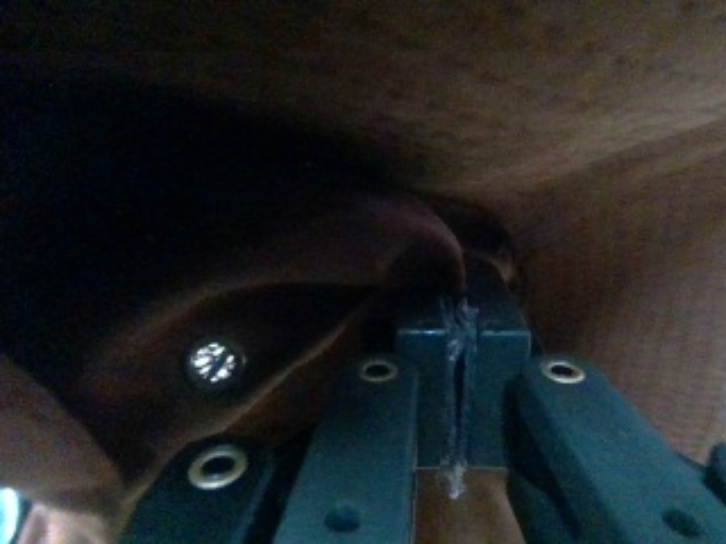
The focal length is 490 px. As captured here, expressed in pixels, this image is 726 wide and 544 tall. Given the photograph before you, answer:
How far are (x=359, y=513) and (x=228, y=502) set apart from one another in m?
0.015

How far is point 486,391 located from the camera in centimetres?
8.3

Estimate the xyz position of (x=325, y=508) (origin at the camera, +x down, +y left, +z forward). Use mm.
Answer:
(25, 4, 52)

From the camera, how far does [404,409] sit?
0.067m

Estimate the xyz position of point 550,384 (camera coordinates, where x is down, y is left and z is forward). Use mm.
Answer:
(17, -28, 71)

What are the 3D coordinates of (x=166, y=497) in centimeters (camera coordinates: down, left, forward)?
(2.5, 2.1, 5.5)

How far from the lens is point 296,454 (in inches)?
2.49

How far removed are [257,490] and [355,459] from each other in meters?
0.012

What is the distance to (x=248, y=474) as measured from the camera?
5.8cm

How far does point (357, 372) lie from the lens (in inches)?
2.98

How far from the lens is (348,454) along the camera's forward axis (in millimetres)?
60

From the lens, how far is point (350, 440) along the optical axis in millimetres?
62

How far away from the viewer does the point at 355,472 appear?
57mm

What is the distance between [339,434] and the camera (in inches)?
2.48
